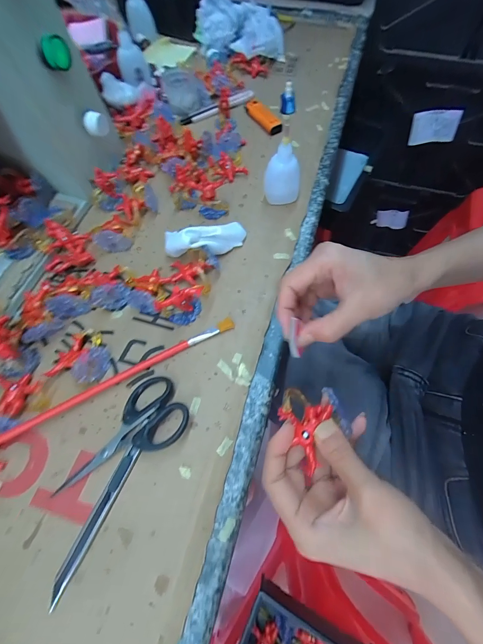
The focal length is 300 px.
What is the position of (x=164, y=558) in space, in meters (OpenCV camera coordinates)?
(-0.057, 0.183, 0.246)

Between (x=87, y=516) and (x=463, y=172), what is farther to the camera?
(x=463, y=172)

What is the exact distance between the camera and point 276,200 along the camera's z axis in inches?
14.95

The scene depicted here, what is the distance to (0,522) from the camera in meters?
0.271

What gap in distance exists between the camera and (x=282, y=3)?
0.633 metres

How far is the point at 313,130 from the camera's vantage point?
17.47 inches

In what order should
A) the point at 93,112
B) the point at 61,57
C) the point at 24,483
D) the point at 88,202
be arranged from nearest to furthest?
the point at 24,483
the point at 61,57
the point at 93,112
the point at 88,202

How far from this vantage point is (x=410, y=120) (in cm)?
70.4

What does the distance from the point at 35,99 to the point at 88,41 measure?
40.1 centimetres

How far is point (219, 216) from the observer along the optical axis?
0.385m

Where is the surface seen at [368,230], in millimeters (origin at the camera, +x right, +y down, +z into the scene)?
(486, -348, 1063)

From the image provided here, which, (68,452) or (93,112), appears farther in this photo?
(93,112)

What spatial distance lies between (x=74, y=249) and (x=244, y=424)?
0.966 ft

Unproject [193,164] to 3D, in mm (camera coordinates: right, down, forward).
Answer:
(-61, -214, 399)

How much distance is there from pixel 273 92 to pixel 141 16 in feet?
1.058

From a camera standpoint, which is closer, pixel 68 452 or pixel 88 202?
pixel 68 452

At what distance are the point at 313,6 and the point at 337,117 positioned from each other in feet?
1.308

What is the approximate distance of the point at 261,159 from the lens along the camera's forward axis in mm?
424

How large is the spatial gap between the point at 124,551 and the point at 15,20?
1.532ft

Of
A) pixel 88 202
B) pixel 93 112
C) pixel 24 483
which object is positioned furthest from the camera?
pixel 88 202

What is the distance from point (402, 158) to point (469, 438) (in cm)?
79.6

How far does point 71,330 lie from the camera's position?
0.340 metres

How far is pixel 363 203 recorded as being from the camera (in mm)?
960
